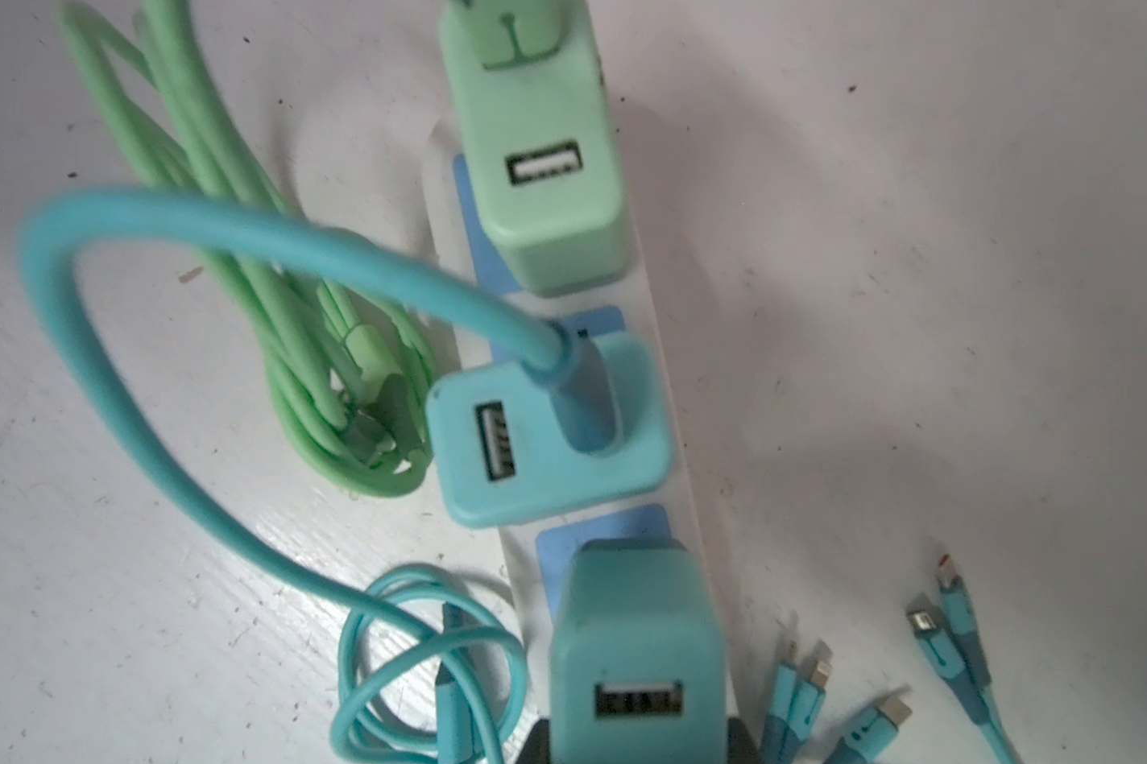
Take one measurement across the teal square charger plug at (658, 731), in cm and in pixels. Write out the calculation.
Actual size: about 2.5 cm
Endpoints: (549, 731), (727, 731)
Apparent size = 727 - 549 = 178 px
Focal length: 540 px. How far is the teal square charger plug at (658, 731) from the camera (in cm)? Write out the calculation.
Depth = focal length * actual size / apparent size = 540 * 2.5 / 178 = 7.6 cm
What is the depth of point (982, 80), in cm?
16.7
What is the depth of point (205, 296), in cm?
15.9
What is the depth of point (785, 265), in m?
0.166
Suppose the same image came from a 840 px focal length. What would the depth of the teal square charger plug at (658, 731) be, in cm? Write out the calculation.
Depth = focal length * actual size / apparent size = 840 * 2.5 / 178 = 11.8 cm
